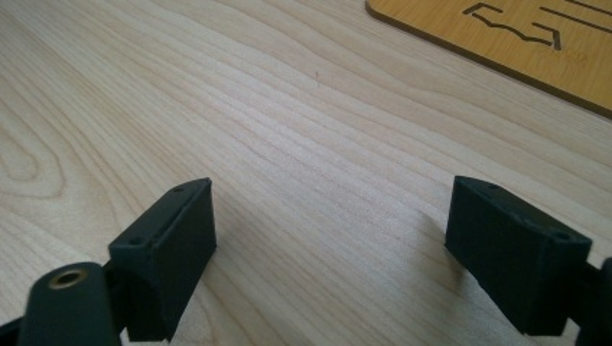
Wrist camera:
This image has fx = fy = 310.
front-most of the spot at (471, 111), the spot at (16, 254): The spot at (16, 254).
front-most of the spot at (194, 123), the spot at (520, 16): The spot at (194, 123).
front-most of the spot at (234, 203), the orange mat @ (504, 43): The spot at (234, 203).
front-most of the spot at (368, 299), the spot at (218, 100): The spot at (368, 299).
